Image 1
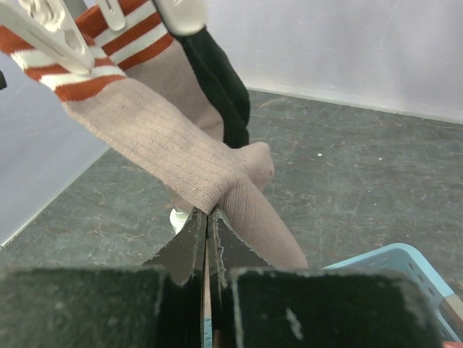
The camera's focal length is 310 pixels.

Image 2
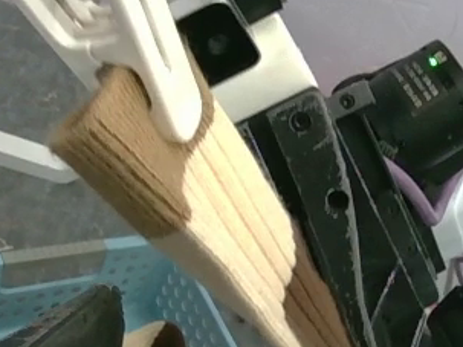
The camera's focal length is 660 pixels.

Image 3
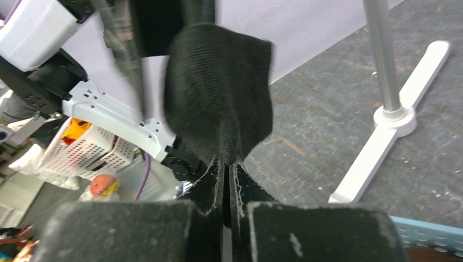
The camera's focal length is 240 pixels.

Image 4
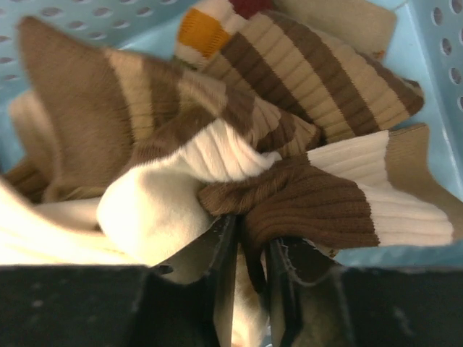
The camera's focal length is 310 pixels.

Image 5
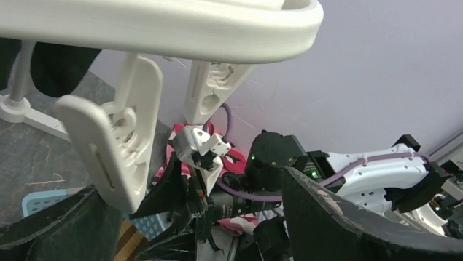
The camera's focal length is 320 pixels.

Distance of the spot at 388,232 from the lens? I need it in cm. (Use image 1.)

approximately 45.1 centimeters

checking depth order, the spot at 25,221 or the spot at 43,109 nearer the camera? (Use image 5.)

the spot at 25,221

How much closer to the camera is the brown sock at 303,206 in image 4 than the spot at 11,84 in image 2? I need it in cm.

68.9 centimeters

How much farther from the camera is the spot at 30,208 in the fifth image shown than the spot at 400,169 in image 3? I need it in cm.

9.1 centimeters

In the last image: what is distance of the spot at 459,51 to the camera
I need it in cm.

approximately 71.1 centimeters

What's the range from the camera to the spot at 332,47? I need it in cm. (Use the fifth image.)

approximately 75.1 centimeters

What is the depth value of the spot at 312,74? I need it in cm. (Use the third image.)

approximately 61.3 centimeters

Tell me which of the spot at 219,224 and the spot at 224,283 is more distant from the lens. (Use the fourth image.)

the spot at 219,224

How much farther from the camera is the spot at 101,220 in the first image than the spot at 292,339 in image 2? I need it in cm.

42.4 centimeters

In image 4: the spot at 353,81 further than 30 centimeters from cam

no

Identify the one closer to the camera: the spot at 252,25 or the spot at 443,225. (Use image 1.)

the spot at 443,225

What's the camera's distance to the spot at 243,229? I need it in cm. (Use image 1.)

approximately 14.1 centimeters

